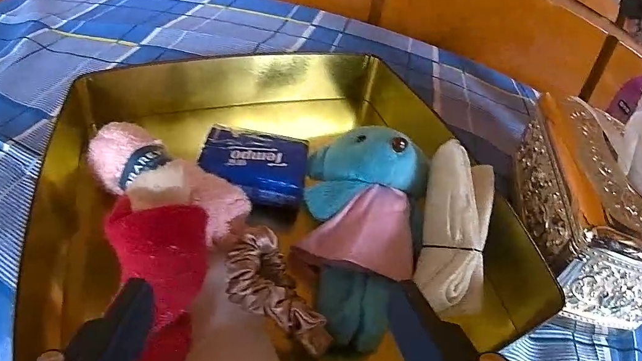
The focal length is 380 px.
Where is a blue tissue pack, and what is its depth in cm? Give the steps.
Position in the image: (252, 170)
Edges: (199, 157), (304, 176)
Size in the image = √((304 − 199)² + (176 − 157)²) = 107 px
Physical size ≈ 7.0 cm
Depth = focal length × physical size ÷ size in the image = 380 × 7.0 ÷ 107 = 24.9 cm
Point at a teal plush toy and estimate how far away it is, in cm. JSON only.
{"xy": [360, 182], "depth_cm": 22.6}
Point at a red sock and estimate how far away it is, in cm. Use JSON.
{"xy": [162, 250], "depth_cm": 15.2}
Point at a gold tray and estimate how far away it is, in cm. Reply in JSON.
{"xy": [212, 87], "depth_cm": 32.5}
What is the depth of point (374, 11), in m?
0.53
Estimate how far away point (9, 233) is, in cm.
21.8
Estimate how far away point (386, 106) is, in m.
0.33
